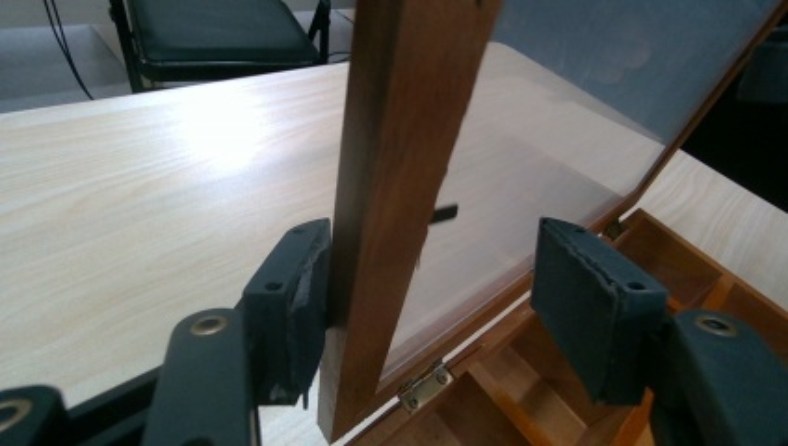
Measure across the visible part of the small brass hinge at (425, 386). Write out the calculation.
True span ≈ 2.4 cm
Edge pixels: (401, 405), (447, 370)
Span in the image = √((447 - 401)² + (405 - 370)²) = 58 px
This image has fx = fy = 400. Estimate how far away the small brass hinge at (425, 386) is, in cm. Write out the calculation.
Depth = focal length × true span / span in the image = 400 × 2.4 / 58 = 16.6 cm
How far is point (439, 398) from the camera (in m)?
0.169
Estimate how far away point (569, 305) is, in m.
0.080
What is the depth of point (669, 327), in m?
0.063
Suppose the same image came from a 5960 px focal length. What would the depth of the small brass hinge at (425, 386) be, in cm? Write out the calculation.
Depth = focal length × true span / span in the image = 5960 × 2.4 / 58 = 246.6 cm
